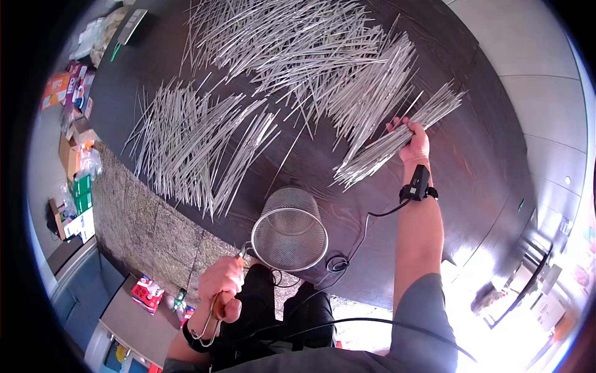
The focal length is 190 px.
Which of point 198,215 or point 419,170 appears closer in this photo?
point 419,170

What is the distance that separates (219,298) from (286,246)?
0.908 feet

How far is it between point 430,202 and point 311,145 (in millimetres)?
312

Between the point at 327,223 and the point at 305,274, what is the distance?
0.707 feet

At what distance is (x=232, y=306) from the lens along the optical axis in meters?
0.205

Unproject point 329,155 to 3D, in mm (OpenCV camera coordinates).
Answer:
(26, -83, 489)

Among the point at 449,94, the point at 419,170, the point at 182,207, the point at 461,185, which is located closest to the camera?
the point at 419,170

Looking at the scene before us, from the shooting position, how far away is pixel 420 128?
1.298 feet

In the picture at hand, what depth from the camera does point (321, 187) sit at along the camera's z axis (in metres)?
0.516

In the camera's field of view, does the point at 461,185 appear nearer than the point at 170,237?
Yes

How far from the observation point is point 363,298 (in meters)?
0.682

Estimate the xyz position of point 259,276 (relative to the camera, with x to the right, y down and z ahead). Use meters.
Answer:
(-0.204, 0.304, 0.582)

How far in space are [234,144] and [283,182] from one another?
0.166m

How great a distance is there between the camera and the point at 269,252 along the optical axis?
422mm

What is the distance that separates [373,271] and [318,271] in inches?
8.01

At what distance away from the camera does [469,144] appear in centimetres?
51.2

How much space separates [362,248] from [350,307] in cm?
113.6

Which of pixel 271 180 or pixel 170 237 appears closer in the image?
pixel 271 180

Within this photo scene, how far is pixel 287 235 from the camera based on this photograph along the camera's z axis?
0.527 meters

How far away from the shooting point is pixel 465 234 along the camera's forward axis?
0.654 meters

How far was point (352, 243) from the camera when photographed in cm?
59.6

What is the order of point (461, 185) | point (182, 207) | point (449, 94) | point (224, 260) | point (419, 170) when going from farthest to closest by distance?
point (461, 185), point (182, 207), point (449, 94), point (419, 170), point (224, 260)

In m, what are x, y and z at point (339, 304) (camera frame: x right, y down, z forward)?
(0.167, 0.948, 1.340)
